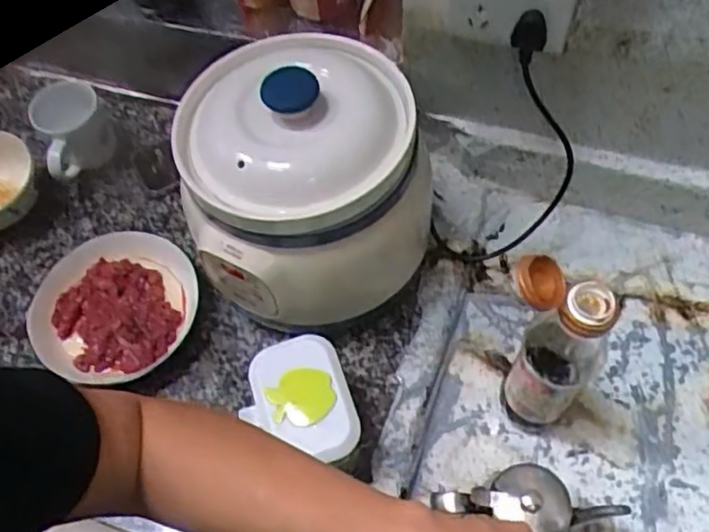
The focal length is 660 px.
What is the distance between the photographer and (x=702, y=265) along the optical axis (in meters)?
0.720

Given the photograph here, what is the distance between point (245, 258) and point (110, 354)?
0.211 m

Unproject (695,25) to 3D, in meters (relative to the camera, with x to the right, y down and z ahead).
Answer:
(0.281, -0.198, 0.544)

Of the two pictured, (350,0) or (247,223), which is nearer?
(247,223)

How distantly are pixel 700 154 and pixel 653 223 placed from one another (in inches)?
3.84

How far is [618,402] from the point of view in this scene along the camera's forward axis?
0.658 m

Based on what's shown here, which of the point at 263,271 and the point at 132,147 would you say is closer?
the point at 263,271

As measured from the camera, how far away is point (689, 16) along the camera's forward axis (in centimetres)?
54.2

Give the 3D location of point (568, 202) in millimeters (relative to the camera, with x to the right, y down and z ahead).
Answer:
(246, -73, 761)

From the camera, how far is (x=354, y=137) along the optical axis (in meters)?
0.556

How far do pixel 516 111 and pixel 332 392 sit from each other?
34.7 centimetres

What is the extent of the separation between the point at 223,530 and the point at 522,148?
0.517 metres

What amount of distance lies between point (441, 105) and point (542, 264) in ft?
0.999

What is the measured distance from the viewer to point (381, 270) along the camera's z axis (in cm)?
62.0

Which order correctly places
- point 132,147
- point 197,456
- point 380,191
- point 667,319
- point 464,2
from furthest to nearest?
point 132,147, point 667,319, point 464,2, point 380,191, point 197,456

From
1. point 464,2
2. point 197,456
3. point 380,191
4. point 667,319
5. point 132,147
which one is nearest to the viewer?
point 197,456

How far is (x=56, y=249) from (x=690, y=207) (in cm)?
69.8

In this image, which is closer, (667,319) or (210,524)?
(210,524)

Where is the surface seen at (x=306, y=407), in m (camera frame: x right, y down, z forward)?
(-0.041, 0.120, 0.563)

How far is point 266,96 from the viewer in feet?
1.806

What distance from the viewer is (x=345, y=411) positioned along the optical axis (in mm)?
560

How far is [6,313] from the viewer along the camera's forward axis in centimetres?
71.0

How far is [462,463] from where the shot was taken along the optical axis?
63.7 centimetres
